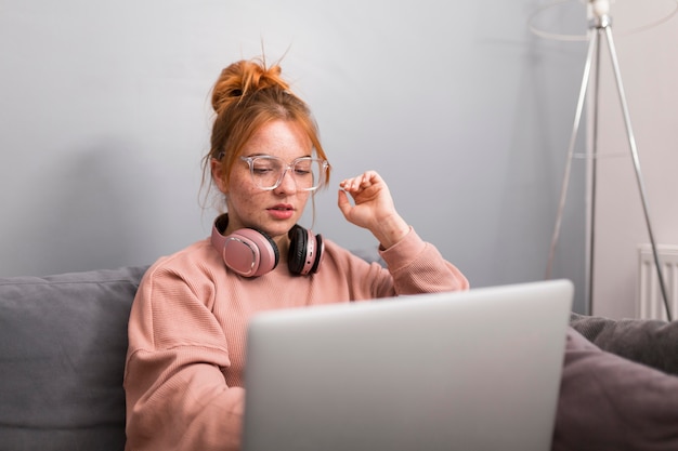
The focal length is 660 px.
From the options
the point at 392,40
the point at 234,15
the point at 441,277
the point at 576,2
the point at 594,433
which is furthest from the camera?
the point at 576,2

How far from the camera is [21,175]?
1.67m

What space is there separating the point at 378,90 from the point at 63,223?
1.12 m

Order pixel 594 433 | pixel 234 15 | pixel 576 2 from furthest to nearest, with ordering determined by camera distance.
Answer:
pixel 576 2 → pixel 234 15 → pixel 594 433

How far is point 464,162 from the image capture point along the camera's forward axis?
98.8 inches

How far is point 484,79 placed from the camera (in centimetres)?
255

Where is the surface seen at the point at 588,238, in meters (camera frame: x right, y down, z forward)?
(1.01, 0.05, 2.69)

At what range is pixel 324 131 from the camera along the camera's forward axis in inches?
85.5

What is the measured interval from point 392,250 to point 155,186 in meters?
0.72

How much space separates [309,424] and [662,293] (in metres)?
2.03

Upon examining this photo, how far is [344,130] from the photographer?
2.21 m

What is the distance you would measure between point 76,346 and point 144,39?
2.90ft

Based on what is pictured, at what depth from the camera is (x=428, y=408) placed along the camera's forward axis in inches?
30.4

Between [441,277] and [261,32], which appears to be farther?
[261,32]

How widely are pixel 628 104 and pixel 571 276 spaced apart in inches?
29.9

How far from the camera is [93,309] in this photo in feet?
4.59

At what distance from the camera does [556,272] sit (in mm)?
2832

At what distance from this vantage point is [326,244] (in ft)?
5.61

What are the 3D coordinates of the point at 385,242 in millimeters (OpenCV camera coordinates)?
(111, 42, 1610)

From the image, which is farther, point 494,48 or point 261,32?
point 494,48

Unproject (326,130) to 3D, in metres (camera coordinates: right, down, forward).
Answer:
(-0.04, -0.31, 2.17)

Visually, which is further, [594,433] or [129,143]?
[129,143]

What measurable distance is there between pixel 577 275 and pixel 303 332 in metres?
2.49
